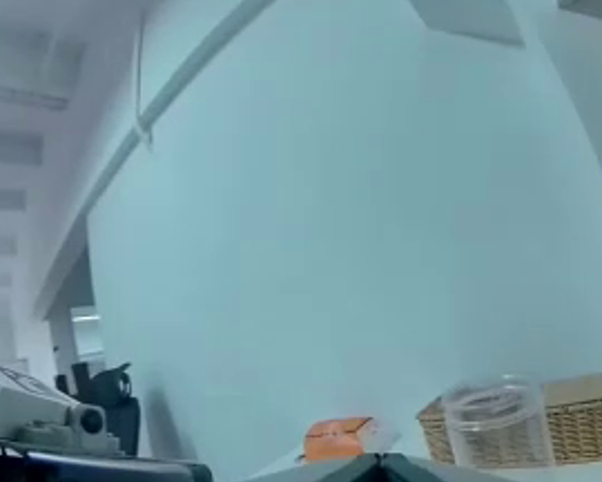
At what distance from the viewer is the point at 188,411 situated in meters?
1.236

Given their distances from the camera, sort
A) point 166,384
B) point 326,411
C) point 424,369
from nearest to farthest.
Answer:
point 424,369 < point 326,411 < point 166,384

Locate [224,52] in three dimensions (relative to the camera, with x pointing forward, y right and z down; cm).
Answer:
(114.6, -28.8, -65.6)

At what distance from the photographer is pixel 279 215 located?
90.4 cm

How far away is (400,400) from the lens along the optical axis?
650mm

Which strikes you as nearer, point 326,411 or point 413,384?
point 413,384

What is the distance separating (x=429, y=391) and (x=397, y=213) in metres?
0.379

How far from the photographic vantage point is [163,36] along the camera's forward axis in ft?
4.561

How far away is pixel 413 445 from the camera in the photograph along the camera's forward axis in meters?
0.589

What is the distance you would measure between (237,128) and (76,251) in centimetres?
205.5

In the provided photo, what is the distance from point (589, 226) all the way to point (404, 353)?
0.434 meters

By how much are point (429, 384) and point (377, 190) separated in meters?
0.426

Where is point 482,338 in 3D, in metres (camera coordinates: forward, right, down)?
(0.541, 0.331, 0.178)

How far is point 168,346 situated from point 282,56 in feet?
3.664

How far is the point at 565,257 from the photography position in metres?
0.447

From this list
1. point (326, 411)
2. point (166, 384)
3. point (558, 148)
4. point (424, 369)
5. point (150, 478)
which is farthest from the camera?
point (166, 384)

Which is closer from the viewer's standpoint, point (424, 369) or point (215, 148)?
point (424, 369)

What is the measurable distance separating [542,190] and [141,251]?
1500 mm

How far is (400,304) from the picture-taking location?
2.171ft

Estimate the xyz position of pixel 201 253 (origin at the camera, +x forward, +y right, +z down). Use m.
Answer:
(1.149, -0.333, 0.038)

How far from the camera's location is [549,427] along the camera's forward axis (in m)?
0.326

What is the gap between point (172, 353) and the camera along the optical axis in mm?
1296
